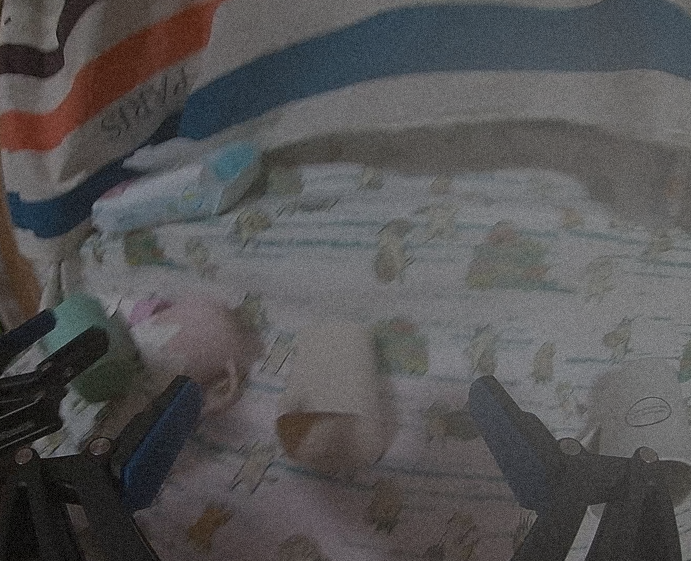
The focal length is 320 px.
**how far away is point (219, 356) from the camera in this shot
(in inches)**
It's roughly 11 in from the lens.

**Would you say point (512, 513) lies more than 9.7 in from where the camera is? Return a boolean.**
false

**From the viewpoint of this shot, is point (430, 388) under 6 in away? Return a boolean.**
false

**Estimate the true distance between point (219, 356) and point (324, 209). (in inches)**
Around 7 in, point to point.

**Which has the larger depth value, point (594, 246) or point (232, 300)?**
Point (232, 300) is deeper.

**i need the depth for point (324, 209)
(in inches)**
Approximately 11 in.

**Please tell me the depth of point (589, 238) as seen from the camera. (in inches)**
That's 8 in.

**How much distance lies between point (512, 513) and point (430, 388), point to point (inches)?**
Around 6 in.

